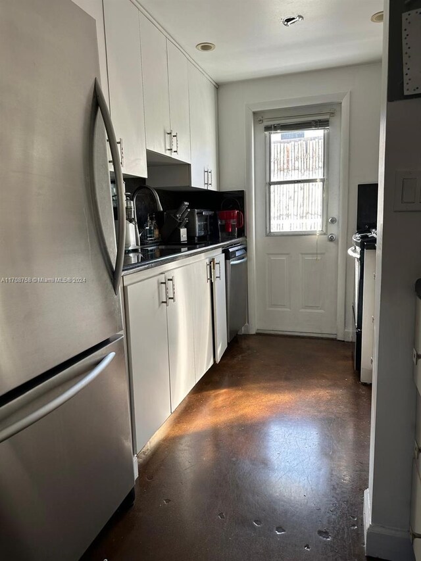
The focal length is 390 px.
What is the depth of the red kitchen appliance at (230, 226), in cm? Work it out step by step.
Edge pixels: (229, 210), (229, 238)
True size ≈ 25.4 cm
Size in the image = 238 - 210 = 28 px
Distance = focal length · true size / size in the image = 390 · 25.4 / 28 = 353.8 cm
